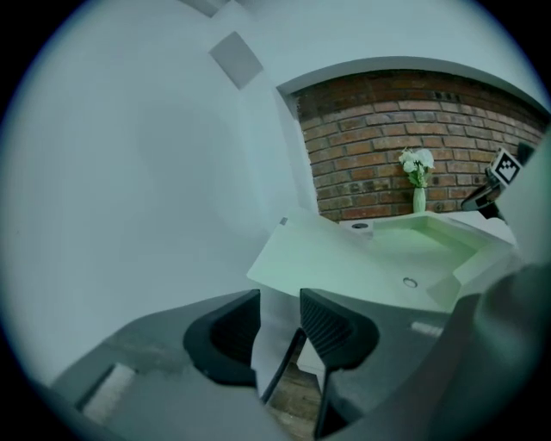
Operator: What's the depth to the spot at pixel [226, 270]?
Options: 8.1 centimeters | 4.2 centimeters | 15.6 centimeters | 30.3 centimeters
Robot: 30.3 centimeters
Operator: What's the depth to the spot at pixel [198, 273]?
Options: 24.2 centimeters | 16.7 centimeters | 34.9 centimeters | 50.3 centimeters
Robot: 24.2 centimeters
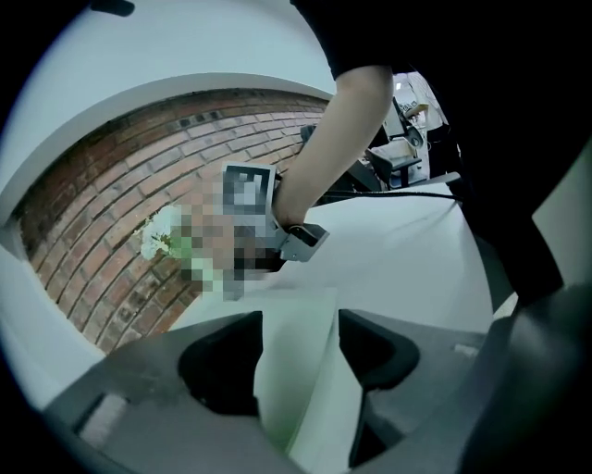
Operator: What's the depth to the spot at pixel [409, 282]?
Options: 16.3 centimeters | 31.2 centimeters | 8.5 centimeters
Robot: 16.3 centimeters
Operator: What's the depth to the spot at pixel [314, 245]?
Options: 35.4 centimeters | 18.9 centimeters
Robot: 18.9 centimeters
